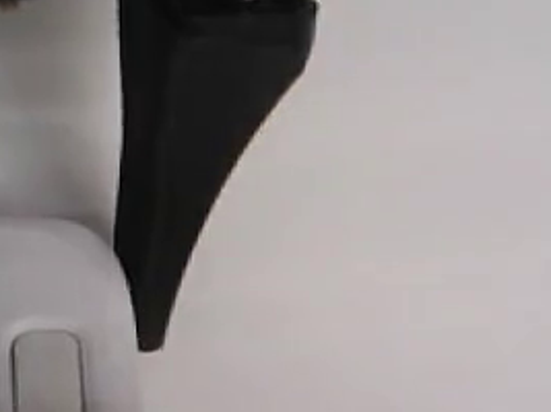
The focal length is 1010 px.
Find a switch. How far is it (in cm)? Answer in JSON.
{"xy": [48, 404], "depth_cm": 17.1}
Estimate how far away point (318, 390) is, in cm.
21.3
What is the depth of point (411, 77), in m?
0.25
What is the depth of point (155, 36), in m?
0.16
